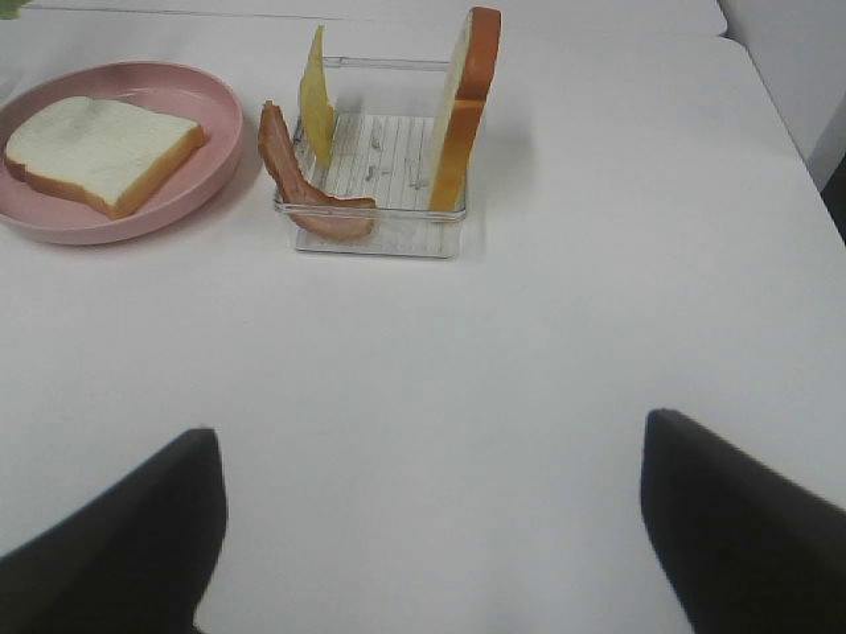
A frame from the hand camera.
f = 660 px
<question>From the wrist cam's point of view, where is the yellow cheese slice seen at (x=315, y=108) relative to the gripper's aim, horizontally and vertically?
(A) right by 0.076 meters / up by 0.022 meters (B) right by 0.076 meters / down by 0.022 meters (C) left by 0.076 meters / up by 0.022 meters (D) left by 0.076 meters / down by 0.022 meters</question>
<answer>C</answer>
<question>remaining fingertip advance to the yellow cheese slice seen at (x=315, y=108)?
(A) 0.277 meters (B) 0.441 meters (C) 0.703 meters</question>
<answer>B</answer>
